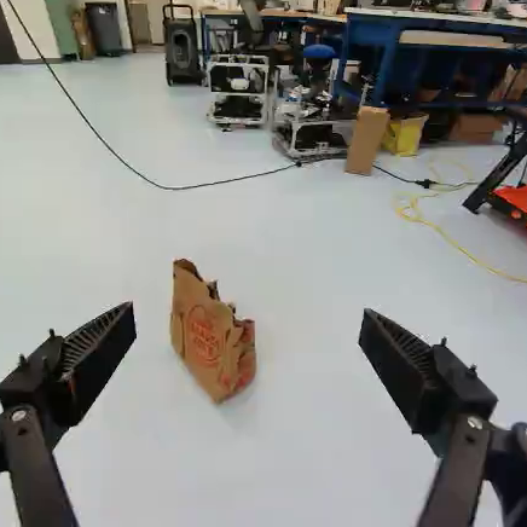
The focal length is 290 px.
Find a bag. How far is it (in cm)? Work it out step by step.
Location: (213, 342)
Endpoints: (173, 291), (250, 381)
Size in pixels = √((250 − 173)² + (381 − 291)²) = 118 px
Real size ≈ 39.8 cm
Depth = focal length × real size ÷ size in pixels = 290 × 39.8 ÷ 118 = 97.8 cm
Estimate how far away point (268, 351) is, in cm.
107.1
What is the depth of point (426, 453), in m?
0.829
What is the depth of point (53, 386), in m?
0.113
